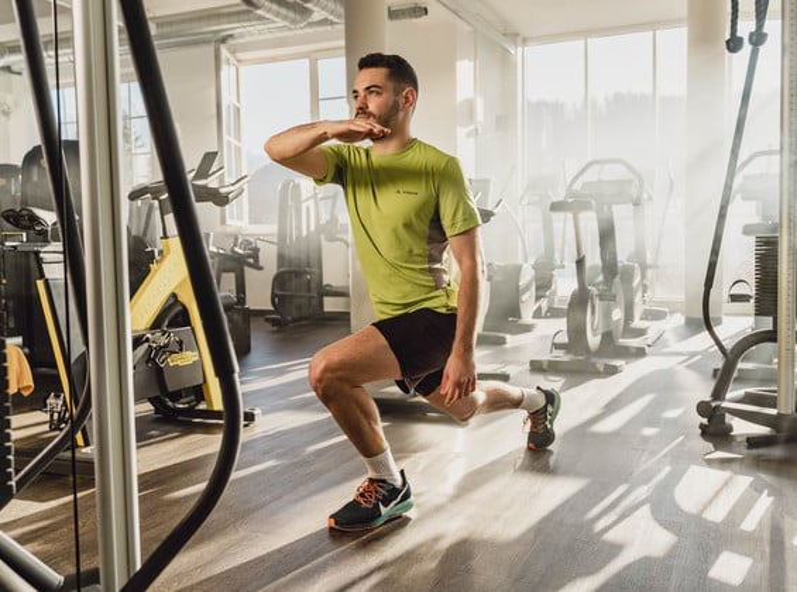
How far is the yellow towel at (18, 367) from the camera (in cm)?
111.2
